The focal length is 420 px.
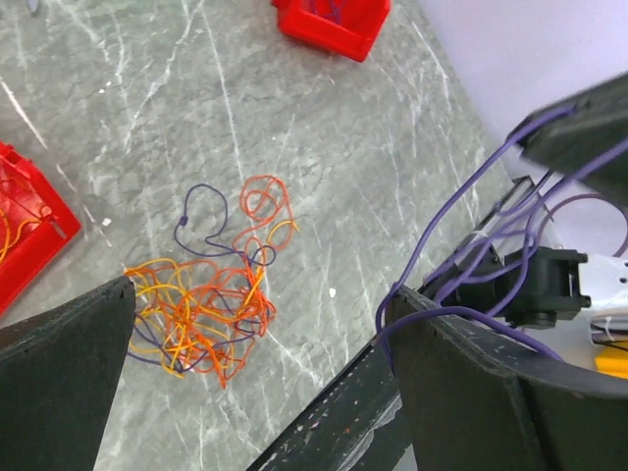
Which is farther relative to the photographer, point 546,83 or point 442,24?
point 442,24

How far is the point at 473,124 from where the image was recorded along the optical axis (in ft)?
2.297

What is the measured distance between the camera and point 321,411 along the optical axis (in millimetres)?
435

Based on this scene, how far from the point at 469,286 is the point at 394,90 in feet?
0.933

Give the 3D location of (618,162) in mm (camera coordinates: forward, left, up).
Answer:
(155, -105, 25)

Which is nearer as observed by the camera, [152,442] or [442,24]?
[152,442]

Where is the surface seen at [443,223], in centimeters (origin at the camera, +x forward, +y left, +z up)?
(60.9, -17.9, 1.7)

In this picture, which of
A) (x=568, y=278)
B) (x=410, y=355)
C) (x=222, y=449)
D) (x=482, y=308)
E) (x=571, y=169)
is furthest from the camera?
(x=482, y=308)

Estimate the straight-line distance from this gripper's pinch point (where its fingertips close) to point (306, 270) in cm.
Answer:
31.2

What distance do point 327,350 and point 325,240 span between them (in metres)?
0.120

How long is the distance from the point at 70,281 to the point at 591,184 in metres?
0.343

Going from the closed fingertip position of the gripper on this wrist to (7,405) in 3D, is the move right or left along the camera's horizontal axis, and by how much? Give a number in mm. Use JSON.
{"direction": "left", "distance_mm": 38}

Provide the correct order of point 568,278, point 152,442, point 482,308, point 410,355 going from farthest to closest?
point 482,308
point 568,278
point 152,442
point 410,355

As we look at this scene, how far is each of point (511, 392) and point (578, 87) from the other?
0.709 m

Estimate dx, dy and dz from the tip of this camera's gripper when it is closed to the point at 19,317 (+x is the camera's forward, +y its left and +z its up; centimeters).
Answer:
(15.1, 20.4, -4.4)

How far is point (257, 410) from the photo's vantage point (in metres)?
0.396

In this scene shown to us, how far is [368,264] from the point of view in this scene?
1.681 ft

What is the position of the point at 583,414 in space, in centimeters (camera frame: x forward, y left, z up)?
(5.6, -3.4, -2.3)

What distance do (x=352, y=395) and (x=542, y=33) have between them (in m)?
0.572

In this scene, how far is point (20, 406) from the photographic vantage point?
7.7 cm

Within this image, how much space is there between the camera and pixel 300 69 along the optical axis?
20.15 inches

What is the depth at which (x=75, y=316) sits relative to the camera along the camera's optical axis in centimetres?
9.9

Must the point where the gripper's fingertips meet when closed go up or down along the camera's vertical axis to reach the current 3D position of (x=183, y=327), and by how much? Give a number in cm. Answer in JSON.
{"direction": "down", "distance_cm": 6.3}

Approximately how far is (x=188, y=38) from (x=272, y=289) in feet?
0.902

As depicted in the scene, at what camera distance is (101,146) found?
1.179 ft

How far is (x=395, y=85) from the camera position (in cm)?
60.7

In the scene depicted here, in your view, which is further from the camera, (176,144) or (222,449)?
(176,144)
